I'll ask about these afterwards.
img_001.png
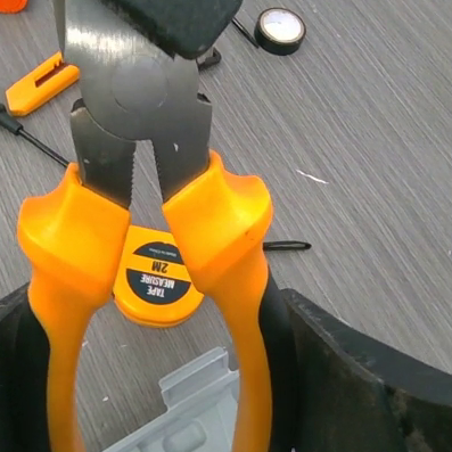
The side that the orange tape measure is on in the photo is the left.
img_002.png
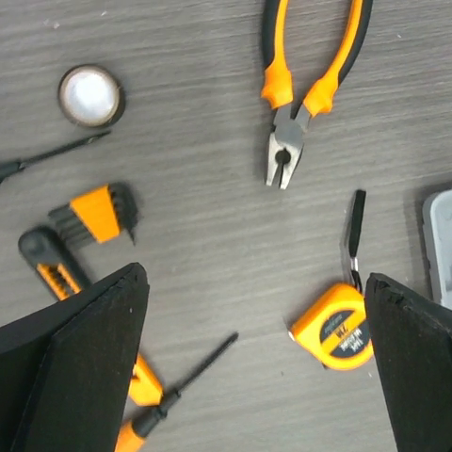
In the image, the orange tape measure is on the right.
